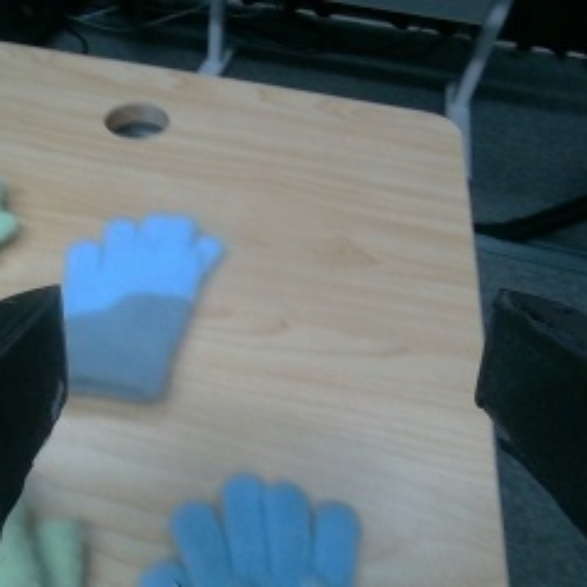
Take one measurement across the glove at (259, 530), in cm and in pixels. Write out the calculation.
Physical span ≈ 7.6 cm
Opposite edges: (172, 530), (360, 530)
Span in the image = 360 - 172 = 188 px
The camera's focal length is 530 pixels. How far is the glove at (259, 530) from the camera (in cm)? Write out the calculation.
Distance from the camera = focal length × physical span / span in the image = 530 × 7.6 / 188 = 21.4 cm
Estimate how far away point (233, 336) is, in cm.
28.3
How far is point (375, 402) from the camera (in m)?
0.262
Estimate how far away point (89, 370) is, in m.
0.245
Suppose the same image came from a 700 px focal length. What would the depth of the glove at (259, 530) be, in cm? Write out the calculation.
Distance from the camera = focal length × physical span / span in the image = 700 × 7.6 / 188 = 28.3 cm
